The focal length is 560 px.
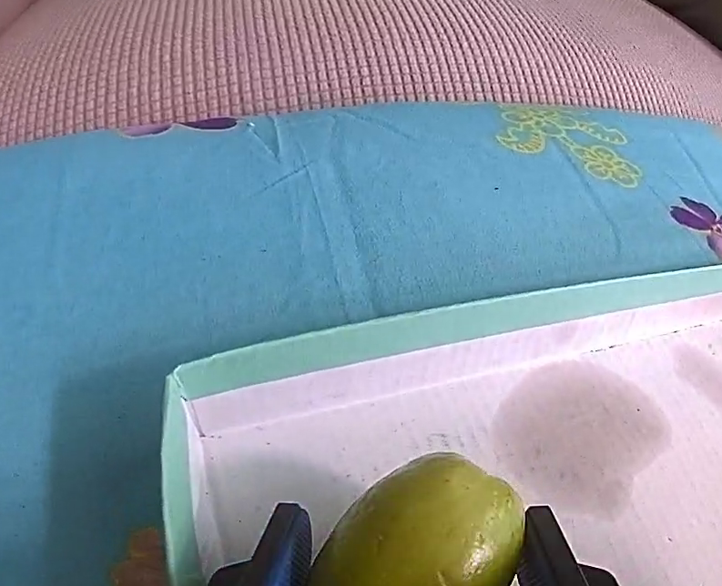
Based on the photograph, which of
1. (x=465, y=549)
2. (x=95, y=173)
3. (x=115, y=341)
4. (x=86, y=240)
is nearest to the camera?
(x=465, y=549)

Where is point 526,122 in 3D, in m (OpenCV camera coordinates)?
(0.085, -0.092, 0.277)

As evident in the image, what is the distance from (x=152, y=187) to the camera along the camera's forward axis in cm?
21.5

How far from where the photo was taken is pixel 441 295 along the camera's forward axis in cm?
18.7

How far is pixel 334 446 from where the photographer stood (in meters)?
0.145

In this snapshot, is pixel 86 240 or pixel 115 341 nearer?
pixel 115 341

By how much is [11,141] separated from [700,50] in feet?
1.848

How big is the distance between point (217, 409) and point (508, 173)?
0.168 metres

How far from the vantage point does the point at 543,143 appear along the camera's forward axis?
26.3 cm

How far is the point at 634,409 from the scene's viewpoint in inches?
6.28

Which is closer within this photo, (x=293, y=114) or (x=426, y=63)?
(x=293, y=114)

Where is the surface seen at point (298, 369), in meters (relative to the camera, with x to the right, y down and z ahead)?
(-0.015, 0.019, 0.135)

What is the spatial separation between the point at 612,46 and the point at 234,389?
0.402 m

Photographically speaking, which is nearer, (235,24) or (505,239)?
(505,239)

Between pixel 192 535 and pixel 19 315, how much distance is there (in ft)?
0.380

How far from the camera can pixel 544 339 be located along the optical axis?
0.531ft

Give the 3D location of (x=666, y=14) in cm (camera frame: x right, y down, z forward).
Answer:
(32.3, -32.3, 49.7)

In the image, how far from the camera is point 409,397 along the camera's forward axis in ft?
0.509

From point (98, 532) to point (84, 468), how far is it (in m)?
0.020

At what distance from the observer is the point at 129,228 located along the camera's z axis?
19.9 centimetres

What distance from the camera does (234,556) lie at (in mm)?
122

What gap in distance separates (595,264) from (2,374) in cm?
21.8

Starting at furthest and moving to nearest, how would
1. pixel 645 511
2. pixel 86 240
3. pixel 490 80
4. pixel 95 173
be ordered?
pixel 490 80 > pixel 95 173 > pixel 86 240 > pixel 645 511
